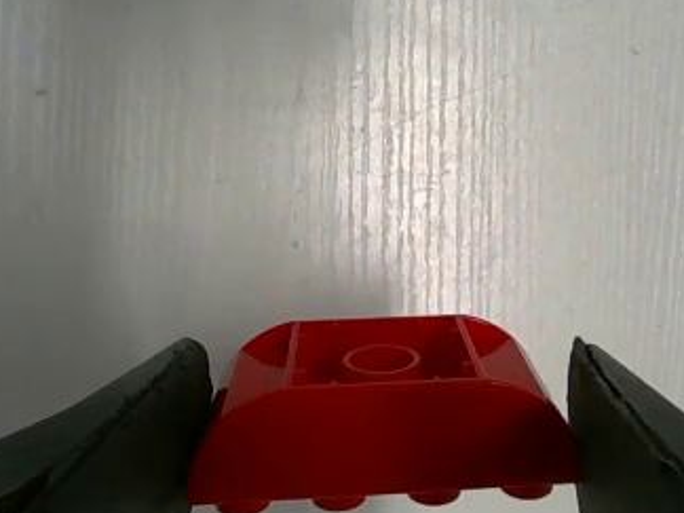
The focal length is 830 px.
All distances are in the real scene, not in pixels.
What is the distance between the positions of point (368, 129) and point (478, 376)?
0.106 meters

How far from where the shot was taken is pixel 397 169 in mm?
223

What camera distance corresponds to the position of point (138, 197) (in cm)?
21.5

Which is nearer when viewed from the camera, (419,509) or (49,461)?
(49,461)

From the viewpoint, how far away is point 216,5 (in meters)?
0.215

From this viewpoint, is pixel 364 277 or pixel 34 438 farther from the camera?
pixel 364 277

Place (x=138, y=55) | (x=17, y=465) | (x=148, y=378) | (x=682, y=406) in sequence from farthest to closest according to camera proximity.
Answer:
1. (x=682, y=406)
2. (x=138, y=55)
3. (x=148, y=378)
4. (x=17, y=465)

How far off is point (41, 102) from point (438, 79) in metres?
0.101

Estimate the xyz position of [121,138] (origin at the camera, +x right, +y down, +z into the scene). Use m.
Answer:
(-0.055, -0.030, 0.214)

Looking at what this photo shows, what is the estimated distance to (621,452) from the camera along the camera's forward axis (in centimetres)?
10.5

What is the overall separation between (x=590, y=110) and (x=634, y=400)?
137mm

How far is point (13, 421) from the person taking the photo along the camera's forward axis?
0.215 meters

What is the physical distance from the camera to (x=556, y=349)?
0.232m

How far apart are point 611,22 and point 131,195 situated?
139 mm

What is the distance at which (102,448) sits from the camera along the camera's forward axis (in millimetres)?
100

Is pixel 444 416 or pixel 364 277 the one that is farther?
pixel 364 277

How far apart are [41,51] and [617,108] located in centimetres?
15.3

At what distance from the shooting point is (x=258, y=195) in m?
0.219

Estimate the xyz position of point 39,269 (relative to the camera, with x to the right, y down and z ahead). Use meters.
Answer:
(-0.075, 0.003, 0.213)

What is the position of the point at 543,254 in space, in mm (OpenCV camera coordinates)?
(57, -1, 229)

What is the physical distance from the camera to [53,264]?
0.214m

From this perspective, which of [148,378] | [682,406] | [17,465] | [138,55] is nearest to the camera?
[17,465]
